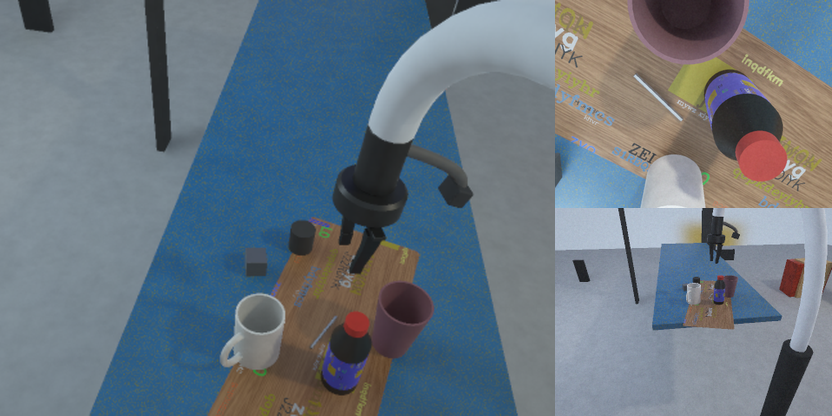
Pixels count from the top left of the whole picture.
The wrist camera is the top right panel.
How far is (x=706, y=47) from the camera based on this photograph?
0.205 metres

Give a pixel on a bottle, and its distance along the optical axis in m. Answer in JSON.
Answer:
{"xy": [745, 125], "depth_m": 0.191}

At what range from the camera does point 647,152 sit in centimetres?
32.5

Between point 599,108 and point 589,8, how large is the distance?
0.346 ft

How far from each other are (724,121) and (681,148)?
132mm

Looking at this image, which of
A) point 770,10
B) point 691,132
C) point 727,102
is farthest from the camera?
point 691,132

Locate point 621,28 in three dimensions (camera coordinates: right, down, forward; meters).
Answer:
(-0.072, -0.075, 0.275)

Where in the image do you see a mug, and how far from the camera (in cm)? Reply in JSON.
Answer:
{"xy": [672, 191], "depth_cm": 26.3}

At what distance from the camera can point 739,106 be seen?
20.2 centimetres

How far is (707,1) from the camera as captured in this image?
10.47 inches

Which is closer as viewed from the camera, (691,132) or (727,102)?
(727,102)

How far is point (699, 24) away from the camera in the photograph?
27.3 centimetres

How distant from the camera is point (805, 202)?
0.359m

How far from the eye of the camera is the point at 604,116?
12.08 inches

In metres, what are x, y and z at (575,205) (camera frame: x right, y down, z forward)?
(-0.152, 0.131, 0.348)

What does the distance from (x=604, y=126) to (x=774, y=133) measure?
0.646 feet

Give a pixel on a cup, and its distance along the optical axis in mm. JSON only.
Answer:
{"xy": [687, 12], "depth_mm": 269}

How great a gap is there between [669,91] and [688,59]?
11.4 centimetres

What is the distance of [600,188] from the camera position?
0.340 m

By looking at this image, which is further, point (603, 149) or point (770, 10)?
point (603, 149)
